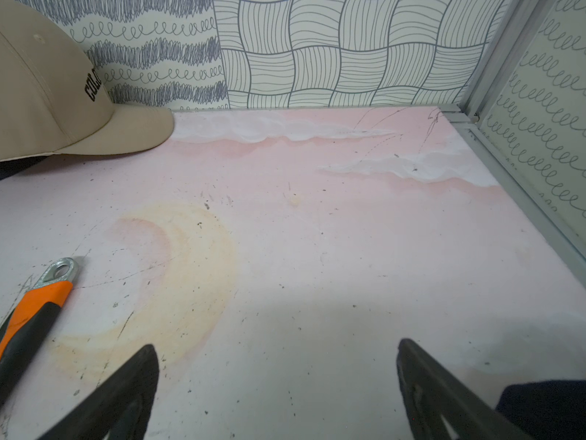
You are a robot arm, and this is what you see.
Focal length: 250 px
**Question:** Find out if the orange-handled adjustable wrench at pixel (13, 335) is farther than 10 inches from the camera
**Answer:** no

**Question:** Find out if pixel (315, 66) is farther than 20 inches from the camera
**Answer:** no

**Question:** Find out if pixel (484, 99) is farther than 9.8 inches from the camera
**Answer:** yes

**Question:** Find out if pixel (416, 305) is farther than 10 inches from the camera
**Answer:** no

**Question:** Find out if pixel (519, 272) is farther than 20 inches from the camera
**Answer:** no

**Question:** Find out if pixel (443, 79) is farther than 30 inches from the camera
**Answer:** no

**Question:** Less than 3.3 inches between the lens and pixel (528, 327)?
**Answer:** no

**Question:** For this image, determine the depth of pixel (388, 327). Measure in inches.
**Answer:** 7.1 inches

